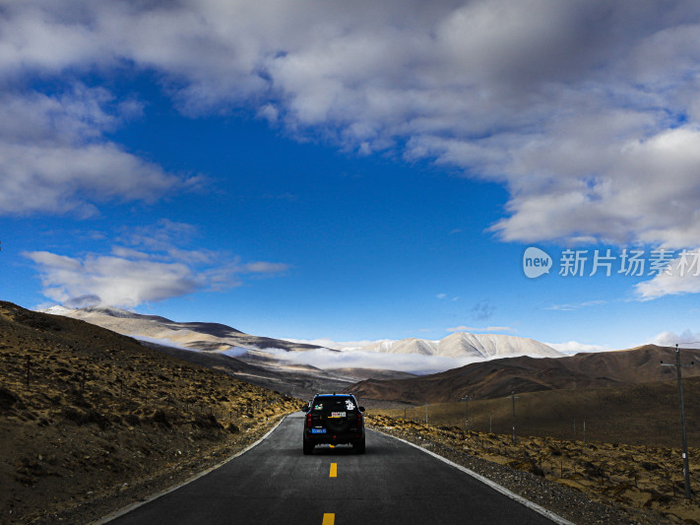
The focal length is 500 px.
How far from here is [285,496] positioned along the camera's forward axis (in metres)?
10.4

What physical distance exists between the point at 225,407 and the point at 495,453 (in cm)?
2945

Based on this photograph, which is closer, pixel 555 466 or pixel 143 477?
pixel 143 477

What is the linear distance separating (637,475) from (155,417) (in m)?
29.2

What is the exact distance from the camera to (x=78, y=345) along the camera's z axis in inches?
2481

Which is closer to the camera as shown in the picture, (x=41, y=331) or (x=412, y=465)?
(x=412, y=465)

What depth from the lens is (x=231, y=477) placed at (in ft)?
42.7

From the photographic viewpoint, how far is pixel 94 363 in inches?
1898

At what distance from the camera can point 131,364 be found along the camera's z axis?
201 ft

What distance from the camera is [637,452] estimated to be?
52.8 meters

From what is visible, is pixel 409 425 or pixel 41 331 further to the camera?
pixel 41 331

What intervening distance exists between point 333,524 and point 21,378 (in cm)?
2323

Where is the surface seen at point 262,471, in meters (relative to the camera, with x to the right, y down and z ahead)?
(-2.46, 5.87, 14.09)

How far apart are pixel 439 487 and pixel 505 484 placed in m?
1.93

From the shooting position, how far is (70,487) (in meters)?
12.8

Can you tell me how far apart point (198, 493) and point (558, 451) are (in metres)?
37.8

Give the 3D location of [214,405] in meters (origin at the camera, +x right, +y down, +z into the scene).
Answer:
(-12.47, 13.11, 46.03)

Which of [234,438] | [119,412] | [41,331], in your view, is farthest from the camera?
[41,331]

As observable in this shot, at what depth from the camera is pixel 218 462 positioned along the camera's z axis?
16397 millimetres

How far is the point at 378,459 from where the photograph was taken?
54.6 feet

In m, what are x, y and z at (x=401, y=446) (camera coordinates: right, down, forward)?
(2.18, 7.87, 21.46)

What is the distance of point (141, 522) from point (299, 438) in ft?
55.9

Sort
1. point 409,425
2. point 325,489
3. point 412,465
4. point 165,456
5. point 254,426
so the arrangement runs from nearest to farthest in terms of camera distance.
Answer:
point 325,489 < point 412,465 < point 165,456 < point 254,426 < point 409,425
